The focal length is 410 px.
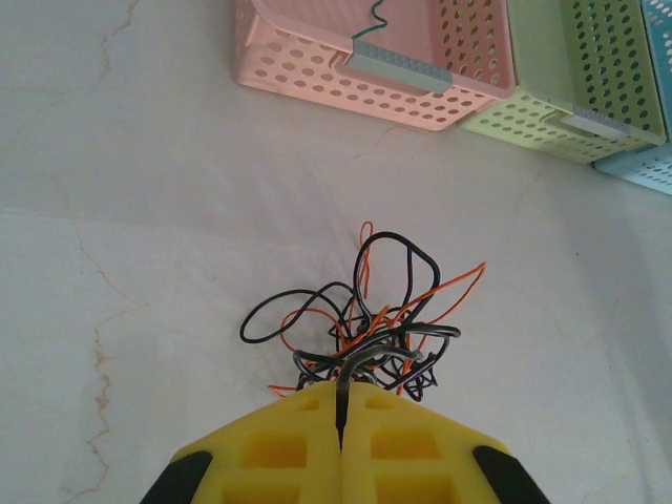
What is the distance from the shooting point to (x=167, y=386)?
0.242 meters

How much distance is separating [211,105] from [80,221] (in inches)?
4.64

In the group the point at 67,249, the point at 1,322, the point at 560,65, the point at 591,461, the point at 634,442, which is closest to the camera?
the point at 1,322

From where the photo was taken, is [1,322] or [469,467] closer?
[469,467]

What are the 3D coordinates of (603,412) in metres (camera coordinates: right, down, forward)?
(0.263, 0.159, 0.403)

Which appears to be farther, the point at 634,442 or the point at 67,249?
the point at 634,442

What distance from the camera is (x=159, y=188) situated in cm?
26.4

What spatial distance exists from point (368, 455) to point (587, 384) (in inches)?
16.77

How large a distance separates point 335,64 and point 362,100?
0.182ft

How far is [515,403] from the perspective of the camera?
14.01 inches

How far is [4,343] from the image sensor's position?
8.40 inches

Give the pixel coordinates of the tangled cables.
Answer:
(368, 316)

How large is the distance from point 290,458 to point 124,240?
0.710 ft

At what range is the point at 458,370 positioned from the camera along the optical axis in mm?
337

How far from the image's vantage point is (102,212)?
247 mm

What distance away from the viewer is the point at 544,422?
14.39 inches

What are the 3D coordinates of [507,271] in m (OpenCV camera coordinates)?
(0.160, 0.019, 0.386)

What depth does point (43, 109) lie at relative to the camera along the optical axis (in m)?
0.245
